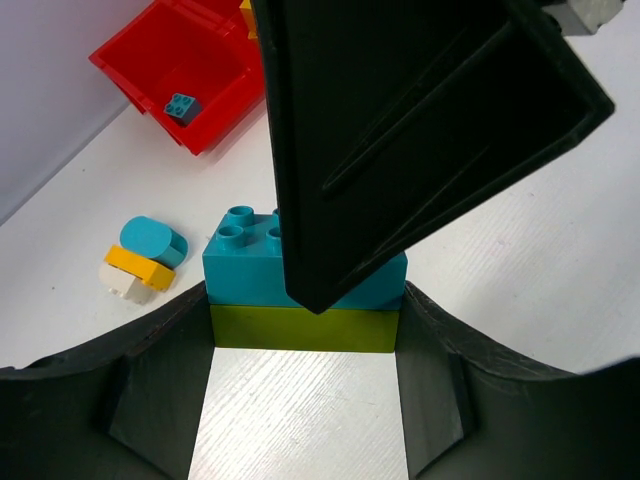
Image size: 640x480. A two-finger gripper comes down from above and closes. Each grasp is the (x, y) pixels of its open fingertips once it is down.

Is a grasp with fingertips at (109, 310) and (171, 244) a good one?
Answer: No

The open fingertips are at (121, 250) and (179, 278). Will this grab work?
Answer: Yes

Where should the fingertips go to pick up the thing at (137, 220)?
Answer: [[131, 307], [189, 236]]

